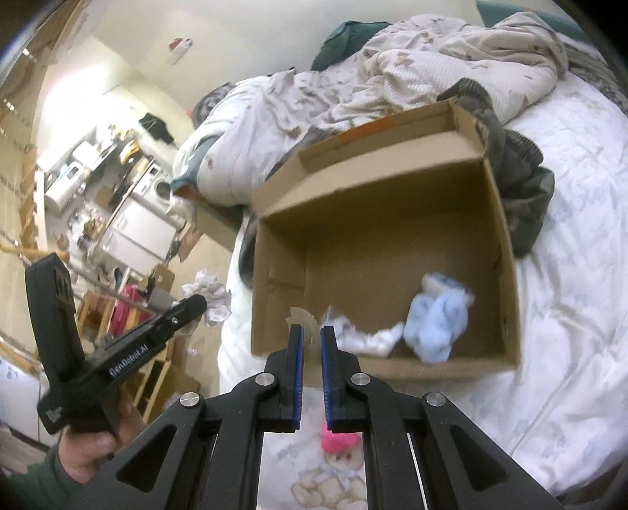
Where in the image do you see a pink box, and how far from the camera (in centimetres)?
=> No pink box in view.
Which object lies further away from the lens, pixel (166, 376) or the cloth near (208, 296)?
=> Pixel (166, 376).
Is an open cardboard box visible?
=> Yes.
